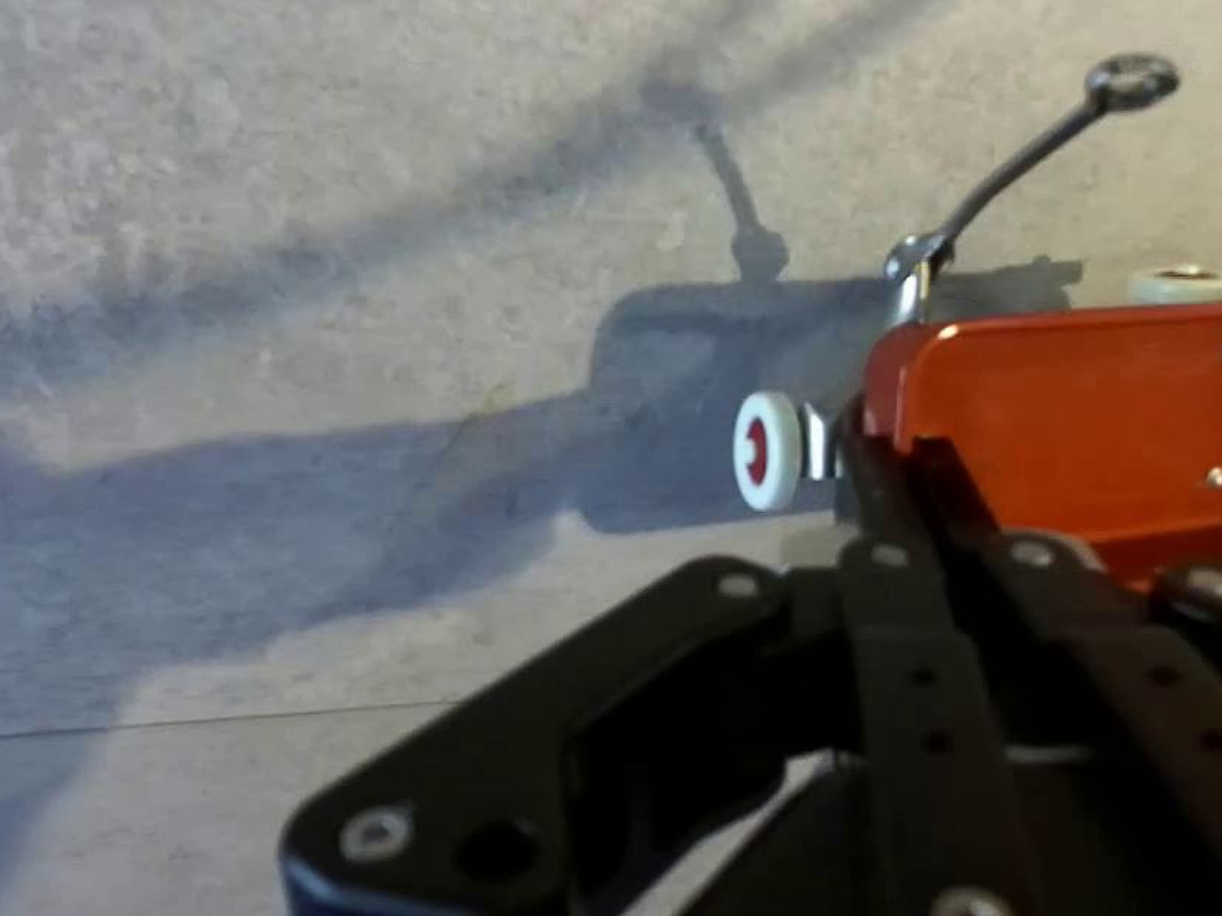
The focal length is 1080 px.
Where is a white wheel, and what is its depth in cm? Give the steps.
Pixel: (771, 443)
Edges: (769, 391), (769, 510)
Size in the image = 510 − 391 = 119 px
Real size ≈ 2.2 cm
Depth = focal length × real size ÷ size in the image = 1080 × 2.2 ÷ 119 = 20.0 cm
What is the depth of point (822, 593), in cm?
12.8
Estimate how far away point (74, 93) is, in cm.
16.1
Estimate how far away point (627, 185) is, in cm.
19.4
